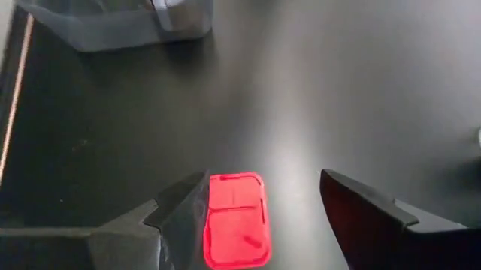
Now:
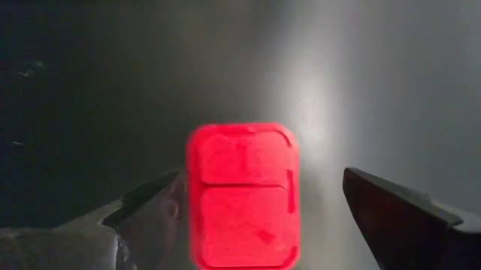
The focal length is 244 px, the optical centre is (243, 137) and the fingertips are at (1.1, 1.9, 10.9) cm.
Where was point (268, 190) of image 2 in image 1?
[249, 211]
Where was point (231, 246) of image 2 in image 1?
[227, 248]
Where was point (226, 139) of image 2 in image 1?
[223, 183]
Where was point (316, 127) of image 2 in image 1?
[276, 171]
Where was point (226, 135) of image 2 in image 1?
[223, 180]
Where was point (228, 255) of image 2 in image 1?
[226, 254]
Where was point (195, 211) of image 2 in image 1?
[206, 224]
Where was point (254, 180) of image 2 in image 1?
[240, 205]
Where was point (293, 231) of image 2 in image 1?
[266, 236]
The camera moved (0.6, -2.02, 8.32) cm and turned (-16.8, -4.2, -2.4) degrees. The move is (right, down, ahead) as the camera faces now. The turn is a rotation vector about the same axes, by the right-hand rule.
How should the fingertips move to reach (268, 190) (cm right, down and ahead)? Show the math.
Same point in image 1: (249, 211)
Lens distortion: small
With the camera's turn undone = (249, 211) rotated by (16.8, 4.2, 2.4) degrees = (265, 138)
Parallax in y = 138 − 190 = -52 px
Pixels from centre = 138 − 137 = 1 px
Depth = (focal length × move down − pixels from centre × move ahead) / parallax = (244 × (-2.02) − 1 × 8.32) / (-52) = (-492.88 − 8.32) / (-52) = -501.2 / (-52) = 9.6 cm
Right of the camera = (x − centre x) × depth / focal length = (268 − 243) × 9.6 / 244 = 1.0 cm
Down from the camera = (y − centre y) × depth / focal length = (190 − 137) × 9.6 / 244 = 2.1 cm
Offset = (right, down, depth) − fingertips = (1.0, 2.1, 9.6) − (1.1, 1.9, 10.9) = (-0.1, 0.2, -1.3) cm
Between the fingers? yes
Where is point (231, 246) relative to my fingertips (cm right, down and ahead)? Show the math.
Same point in image 1: (227, 248)
Lens distortion: small
With the camera's turn undone = (227, 248) rotated by (16.8, 4.2, 2.4) degrees = (243, 169)
Parallax in y = 169 − 246 = -77 px
Pixels from centre = 169 − 137 = 32 px
Depth = (focal length × move down − pixels from centre × move ahead) / parallax = (244 × (-2.02) − 32 × 8.32) / (-77) = (-492.88 − 266.24) / (-77) = -759.12 / (-77) = 9.9 cm
Right of the camera = (x − centre x) × depth / focal length = (231 − 243) × 9.9 / 244 = -0.5 cm
Down from the camera = (y − centre y) × depth / focal length = (246 − 137) × 9.9 / 244 = 4.4 cm
Offset = (right, down, depth) − fingertips = (-0.5, 4.4, 9.9) − (1.1, 1.9, 10.9) = (-1.6, 2.5, -1.0) cm
Between the fingers? no
